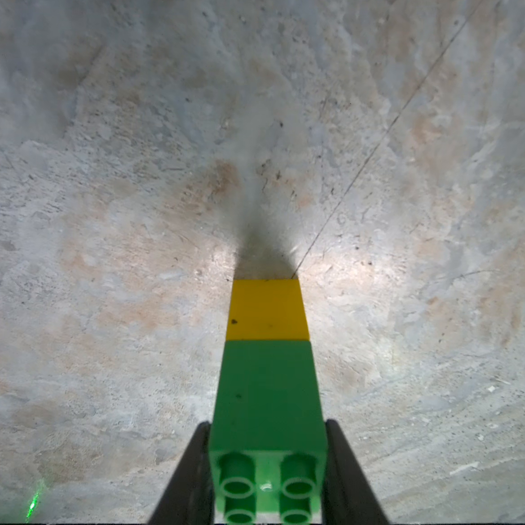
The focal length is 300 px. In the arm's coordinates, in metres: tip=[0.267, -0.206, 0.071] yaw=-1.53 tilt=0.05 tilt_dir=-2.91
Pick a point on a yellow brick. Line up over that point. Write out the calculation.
Yellow brick: at (265, 312)
Going straight down, the gripper lands at: (268, 432)
Gap right in the picture ~ 0.000 m
Gap up in the picture ~ 0.014 m
Picture right, in the arm's axes = (cos(yaw), sin(yaw)) = (cos(-1.53), sin(-1.53)) = (0.041, -0.999)
Picture up, in the arm's axes = (-sin(yaw), cos(yaw)) = (0.999, 0.041)
Move = gap right * picture right + gap up * picture up = 0.000 * (0.041, -0.999) + 0.014 * (0.999, 0.041) = (0.014, 0.001) m
Goal = tip + move = (0.267, -0.206) + (0.014, 0.001) = (0.281, -0.205) m
Distance to move = sqrt(0.014**2 + 0.001**2) = 0.014 m
Already lined up (within 0.02 m)? 0.014 < 0.02, so yes
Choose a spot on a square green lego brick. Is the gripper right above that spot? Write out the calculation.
Square green lego brick: at (268, 434)
Going straight down, the gripper lands at: (268, 432)
Gap right in the picture ~ 0.001 m
Gap up in the picture ~ 0.014 m
Picture right, in the arm's axes = (cos(yaw), sin(yaw)) = (cos(-1.53), sin(-1.53)) = (0.041, -0.999)
Picture up, in the arm's axes = (-sin(yaw), cos(yaw)) = (0.999, 0.041)
Move = gap right * picture right + gap up * picture up = 0.001 * (0.041, -0.999) + 0.014 * (0.999, 0.041) = (0.014, 0.000) m
Goal = tip + move = (0.267, -0.206) + (0.014, 0.000) = (0.281, -0.206) m
Distance to move = sqrt(0.014**2 + 0.000**2) = 0.014 m
Lined up (within 0.02 m)? 0.014 < 0.02, so yes
